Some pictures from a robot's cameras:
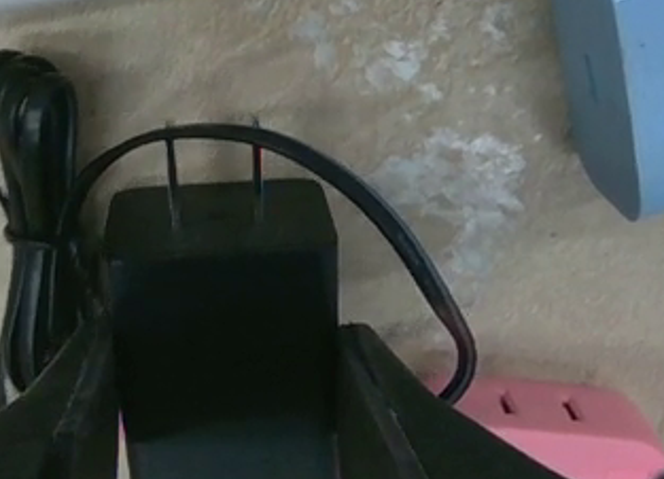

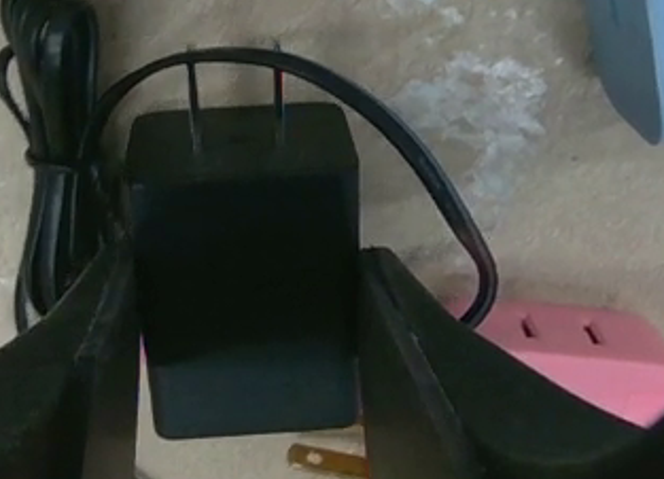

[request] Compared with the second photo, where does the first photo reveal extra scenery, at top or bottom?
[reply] top
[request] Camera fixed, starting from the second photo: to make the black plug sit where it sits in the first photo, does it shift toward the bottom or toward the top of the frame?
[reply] toward the bottom
